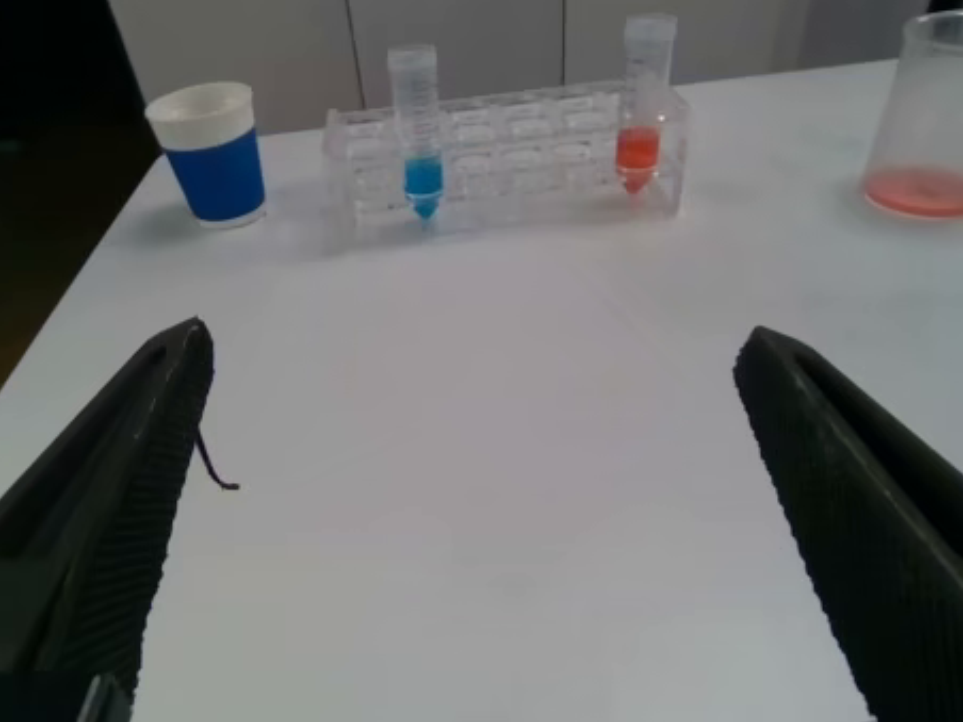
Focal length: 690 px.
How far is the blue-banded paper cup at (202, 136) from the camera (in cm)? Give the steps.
Real span ≈ 10.8 cm
Edges: (195, 85), (215, 226)
Span in the image = √((215 − 195)² + (226 − 85)²) = 142 px
Distance from the camera = focal length × real span ÷ span in the image = 690 × 10.8 ÷ 142 = 52.5 cm
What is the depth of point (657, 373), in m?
0.36
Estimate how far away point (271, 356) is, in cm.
40.5
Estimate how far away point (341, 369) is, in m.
0.39
